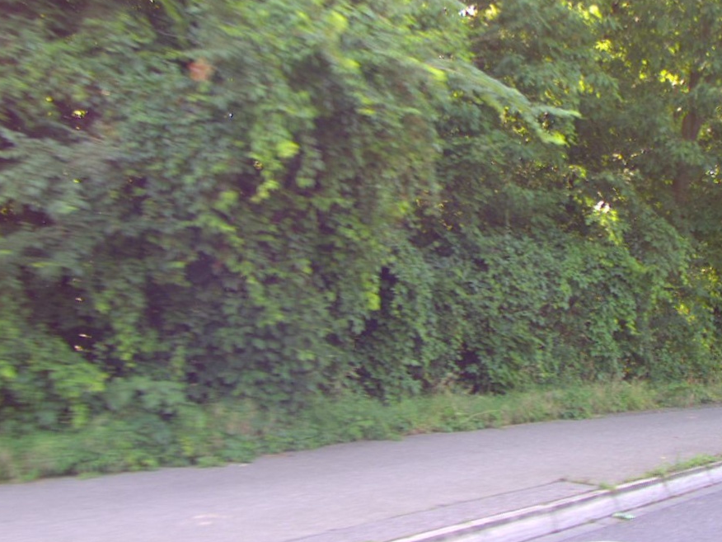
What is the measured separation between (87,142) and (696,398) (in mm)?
12690

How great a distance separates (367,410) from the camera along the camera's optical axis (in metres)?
10.2

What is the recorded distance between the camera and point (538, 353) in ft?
46.4

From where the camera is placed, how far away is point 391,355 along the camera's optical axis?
39.9 ft

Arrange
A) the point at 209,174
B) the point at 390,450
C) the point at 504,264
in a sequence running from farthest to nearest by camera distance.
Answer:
the point at 504,264
the point at 390,450
the point at 209,174

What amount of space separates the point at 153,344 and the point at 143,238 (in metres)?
1.18

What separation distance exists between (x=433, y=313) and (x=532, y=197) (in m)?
3.54

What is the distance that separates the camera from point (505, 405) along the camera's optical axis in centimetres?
1184

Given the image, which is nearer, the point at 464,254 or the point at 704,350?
the point at 464,254

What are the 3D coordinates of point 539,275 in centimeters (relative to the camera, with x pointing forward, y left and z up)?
(1425, -299, -8)

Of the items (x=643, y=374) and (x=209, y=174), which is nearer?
(x=209, y=174)

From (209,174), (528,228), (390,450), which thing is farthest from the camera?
(528,228)

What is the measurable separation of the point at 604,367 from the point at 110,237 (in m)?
10.4

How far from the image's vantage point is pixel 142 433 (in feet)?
25.2

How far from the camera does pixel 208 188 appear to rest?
26.2ft

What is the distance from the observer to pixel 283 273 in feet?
30.8

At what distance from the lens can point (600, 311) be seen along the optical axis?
1560 cm

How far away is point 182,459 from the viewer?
25.2 ft

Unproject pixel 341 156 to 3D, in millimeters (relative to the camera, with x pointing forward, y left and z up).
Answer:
(9636, 242, 1272)

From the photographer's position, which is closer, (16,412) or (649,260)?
(16,412)

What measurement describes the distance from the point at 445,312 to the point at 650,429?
139 inches

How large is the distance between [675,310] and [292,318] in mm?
10824

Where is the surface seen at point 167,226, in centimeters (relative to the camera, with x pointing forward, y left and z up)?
(837, 201, 45)
